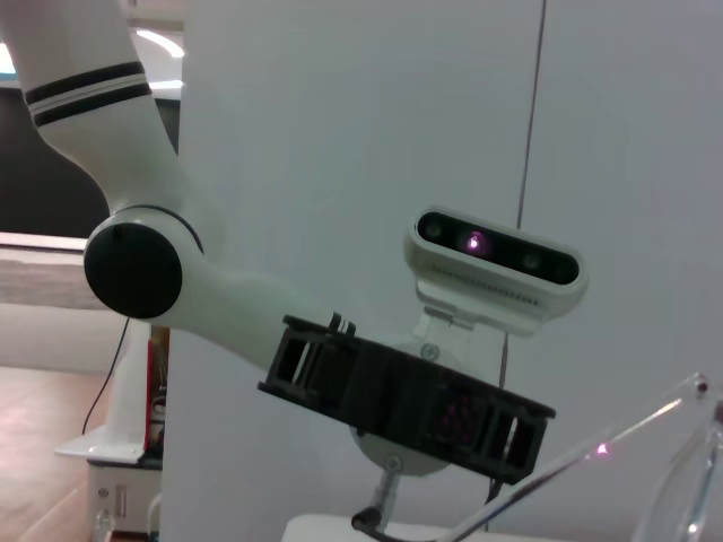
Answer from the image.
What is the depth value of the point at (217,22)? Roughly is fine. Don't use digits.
seven hundred eight millimetres
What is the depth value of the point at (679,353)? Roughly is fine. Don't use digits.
seven hundred twenty-four millimetres
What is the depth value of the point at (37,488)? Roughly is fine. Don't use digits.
one thousand seven hundred seventy millimetres
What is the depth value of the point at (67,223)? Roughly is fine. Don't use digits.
three thousand two hundred eighty-four millimetres
